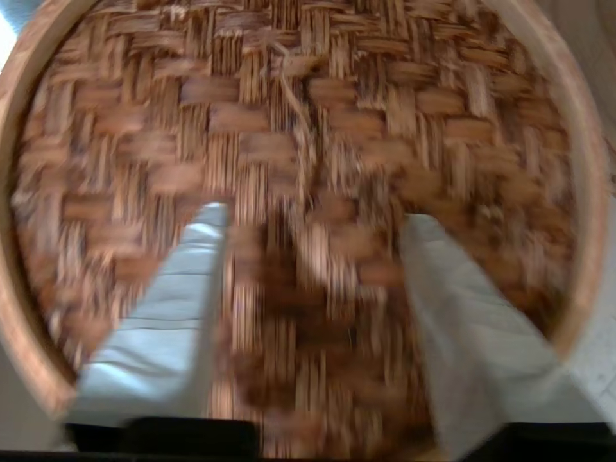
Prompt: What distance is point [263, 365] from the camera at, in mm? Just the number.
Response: 170

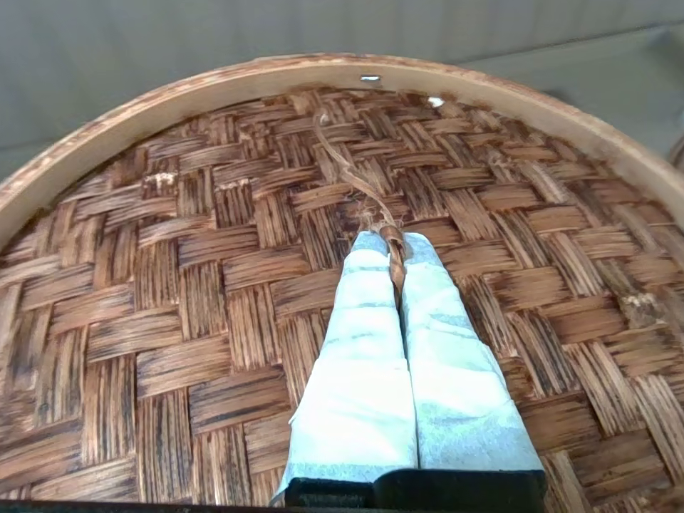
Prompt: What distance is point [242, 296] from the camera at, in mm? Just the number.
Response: 151

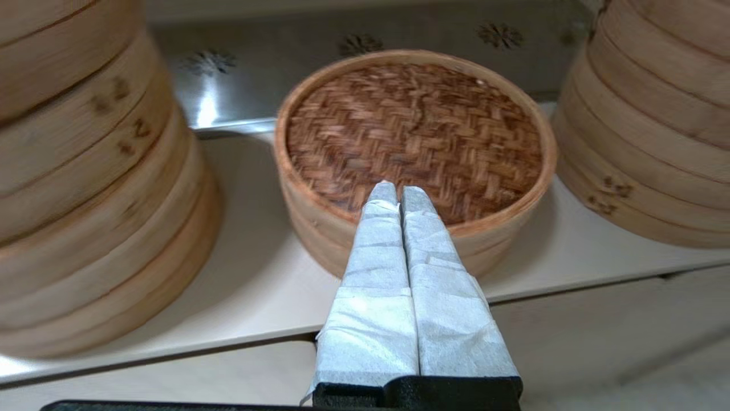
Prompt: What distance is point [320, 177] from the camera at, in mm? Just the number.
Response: 329

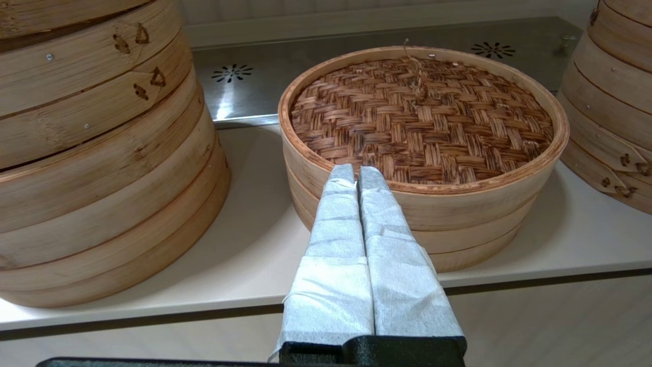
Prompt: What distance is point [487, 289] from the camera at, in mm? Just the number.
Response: 319

